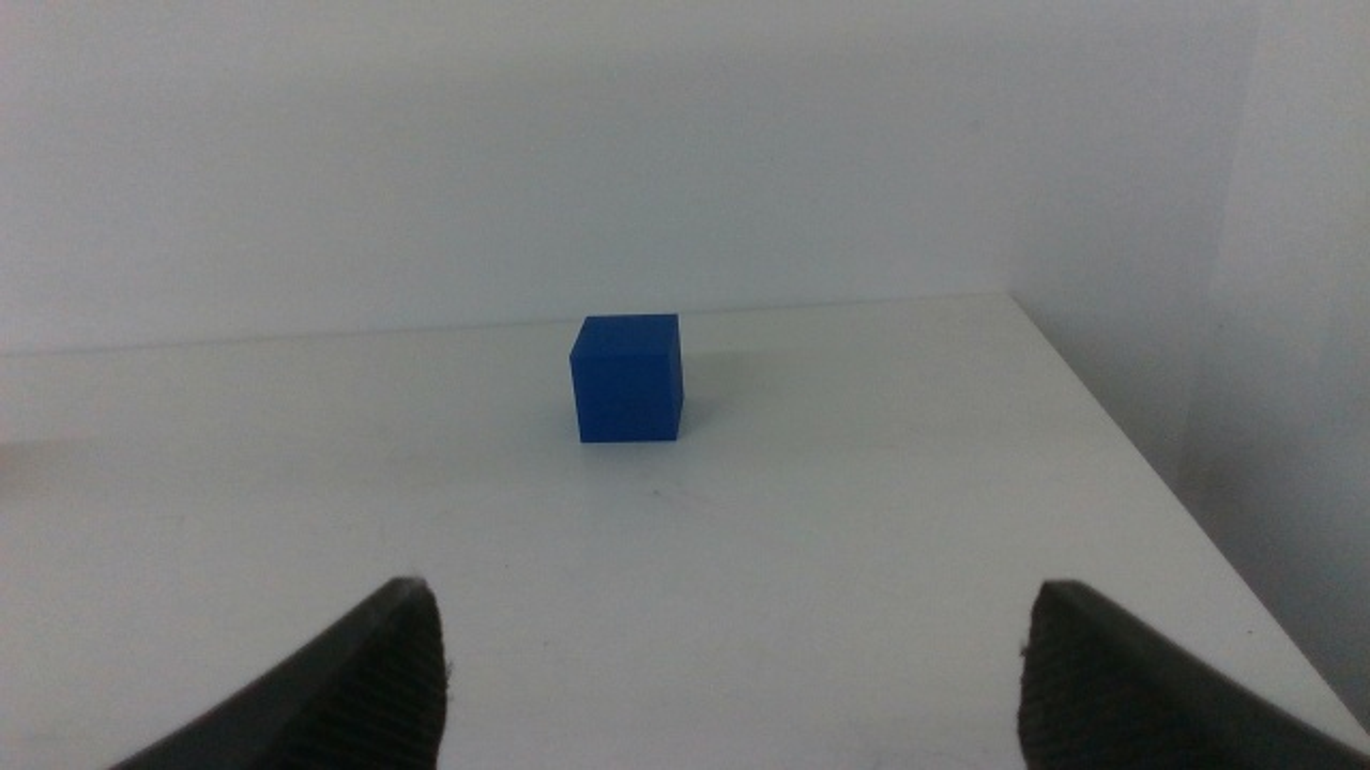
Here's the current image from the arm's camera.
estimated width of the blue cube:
0.054m
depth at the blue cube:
0.474m
